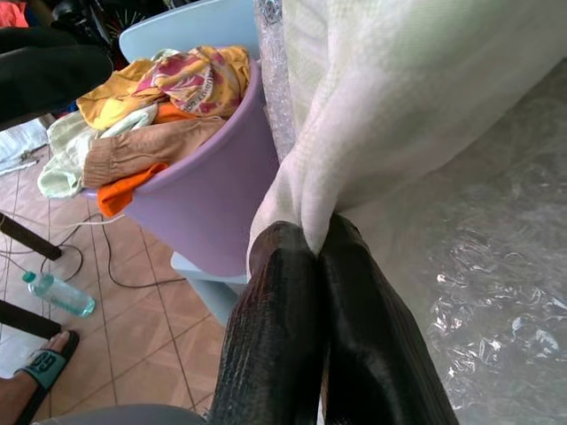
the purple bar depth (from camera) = Not visible
